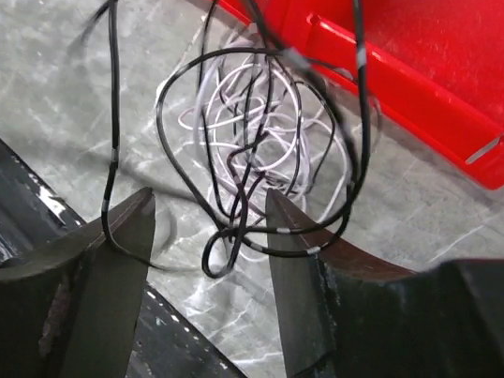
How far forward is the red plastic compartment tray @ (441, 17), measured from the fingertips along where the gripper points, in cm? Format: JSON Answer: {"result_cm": 9.6}
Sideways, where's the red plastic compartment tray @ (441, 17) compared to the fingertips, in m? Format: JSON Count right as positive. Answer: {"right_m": 0.119}
